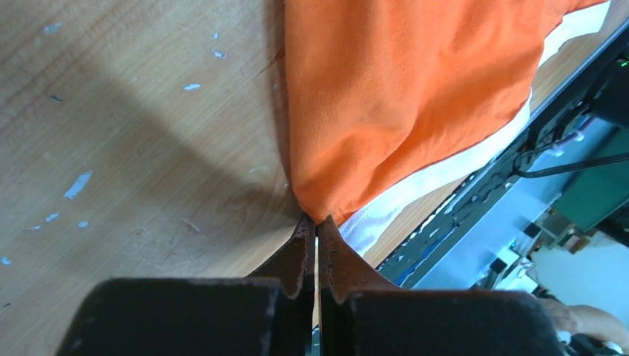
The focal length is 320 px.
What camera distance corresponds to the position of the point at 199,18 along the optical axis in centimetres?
7.5

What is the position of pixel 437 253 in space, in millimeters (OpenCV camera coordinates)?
(123, 76, 337)

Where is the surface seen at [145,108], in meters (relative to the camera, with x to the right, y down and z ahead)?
(-0.044, -0.018, 0.080)

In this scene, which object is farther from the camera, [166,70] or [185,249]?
[185,249]

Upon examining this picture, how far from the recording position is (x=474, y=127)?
0.140 metres

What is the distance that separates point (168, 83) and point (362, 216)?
103mm

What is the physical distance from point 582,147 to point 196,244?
61.9 cm

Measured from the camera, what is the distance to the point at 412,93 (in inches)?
4.60

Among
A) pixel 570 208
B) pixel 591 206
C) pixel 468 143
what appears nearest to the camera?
pixel 468 143

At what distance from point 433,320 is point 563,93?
1.124 feet

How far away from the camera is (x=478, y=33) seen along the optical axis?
12.4 centimetres

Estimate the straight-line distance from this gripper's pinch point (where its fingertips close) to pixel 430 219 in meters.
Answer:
0.153

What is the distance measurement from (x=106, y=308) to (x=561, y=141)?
488 mm

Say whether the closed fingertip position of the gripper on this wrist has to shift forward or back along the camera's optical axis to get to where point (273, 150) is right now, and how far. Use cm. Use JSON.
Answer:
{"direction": "back", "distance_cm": 3.5}

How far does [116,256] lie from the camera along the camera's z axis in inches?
3.96

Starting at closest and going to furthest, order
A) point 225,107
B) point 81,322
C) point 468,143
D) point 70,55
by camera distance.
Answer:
point 81,322, point 70,55, point 225,107, point 468,143

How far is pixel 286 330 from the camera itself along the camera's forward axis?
0.043 meters

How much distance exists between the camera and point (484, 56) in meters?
0.133

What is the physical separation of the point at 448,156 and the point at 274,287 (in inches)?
5.19

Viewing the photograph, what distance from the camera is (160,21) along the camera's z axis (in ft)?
0.232

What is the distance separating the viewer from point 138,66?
0.240ft

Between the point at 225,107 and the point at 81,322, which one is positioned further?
the point at 225,107

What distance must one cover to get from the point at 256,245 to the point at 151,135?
0.072m

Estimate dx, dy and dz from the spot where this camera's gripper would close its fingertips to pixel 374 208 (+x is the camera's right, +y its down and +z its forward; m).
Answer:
(0.028, -0.004, 0.005)

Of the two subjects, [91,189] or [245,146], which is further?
[245,146]

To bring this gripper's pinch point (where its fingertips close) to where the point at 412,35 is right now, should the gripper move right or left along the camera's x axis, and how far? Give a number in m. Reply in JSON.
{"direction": "right", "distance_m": 0.031}

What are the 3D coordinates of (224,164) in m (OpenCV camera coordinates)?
(-0.031, -0.006, 0.105)
